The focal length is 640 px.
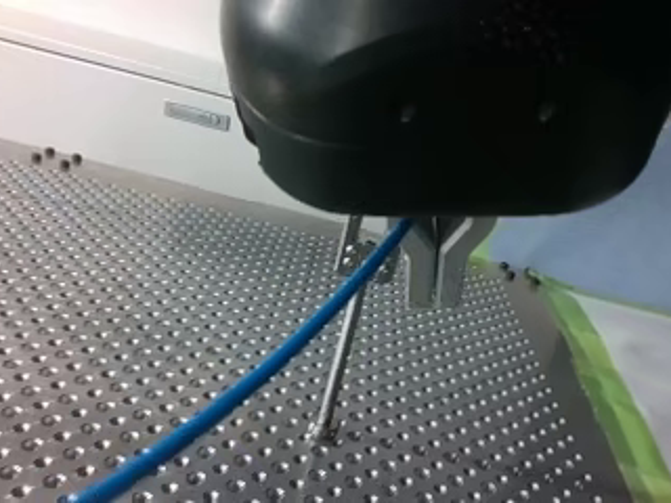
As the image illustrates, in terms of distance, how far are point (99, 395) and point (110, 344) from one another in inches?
2.16

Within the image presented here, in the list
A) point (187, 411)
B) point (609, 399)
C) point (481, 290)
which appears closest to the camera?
point (187, 411)

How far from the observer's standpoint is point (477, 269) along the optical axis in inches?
28.00

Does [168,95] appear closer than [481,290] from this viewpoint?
No

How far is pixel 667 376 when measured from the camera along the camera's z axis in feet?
1.88

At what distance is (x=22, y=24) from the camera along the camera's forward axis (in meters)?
1.23

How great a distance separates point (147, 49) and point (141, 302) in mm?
952

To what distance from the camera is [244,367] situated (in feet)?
1.39

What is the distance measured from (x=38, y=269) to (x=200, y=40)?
3.214 ft

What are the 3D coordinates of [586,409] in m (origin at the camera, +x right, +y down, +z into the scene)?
(0.192, 0.121, 0.473)

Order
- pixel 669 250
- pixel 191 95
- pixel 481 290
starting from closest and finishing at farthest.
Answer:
pixel 481 290 → pixel 669 250 → pixel 191 95

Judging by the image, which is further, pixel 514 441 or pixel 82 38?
pixel 82 38

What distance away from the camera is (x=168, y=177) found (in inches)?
47.81

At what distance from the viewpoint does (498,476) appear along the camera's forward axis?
0.37 m

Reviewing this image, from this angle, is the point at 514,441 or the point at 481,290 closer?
the point at 514,441

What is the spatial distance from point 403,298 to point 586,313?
8.63 inches

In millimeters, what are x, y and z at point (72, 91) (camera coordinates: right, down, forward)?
(-463, -283, 1180)

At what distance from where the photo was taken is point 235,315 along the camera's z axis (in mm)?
486

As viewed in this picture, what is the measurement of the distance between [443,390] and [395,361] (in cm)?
4.4

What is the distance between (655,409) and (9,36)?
1.17 metres

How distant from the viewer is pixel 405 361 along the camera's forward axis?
1.570 feet

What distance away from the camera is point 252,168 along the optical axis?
1.19 metres

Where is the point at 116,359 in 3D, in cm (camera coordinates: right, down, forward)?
(-13.5, 6.7, 40.5)
